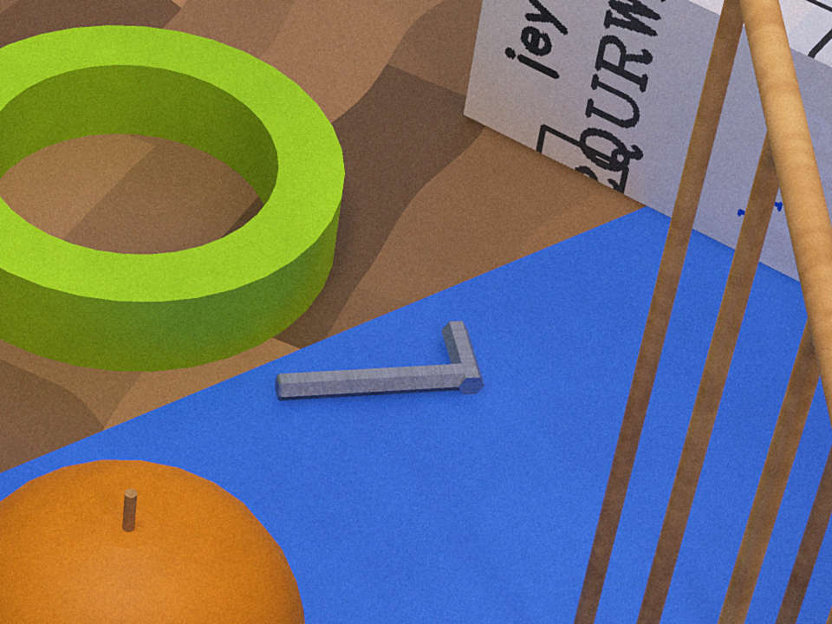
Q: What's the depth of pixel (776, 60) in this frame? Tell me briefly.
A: 18.4 in or so.
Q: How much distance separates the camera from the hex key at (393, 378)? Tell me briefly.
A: 27.4 in from the camera.
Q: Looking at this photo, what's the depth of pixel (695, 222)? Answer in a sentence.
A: It's roughly 29.9 in from the lens.
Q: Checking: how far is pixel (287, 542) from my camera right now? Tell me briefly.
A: About 26.0 in from the camera.
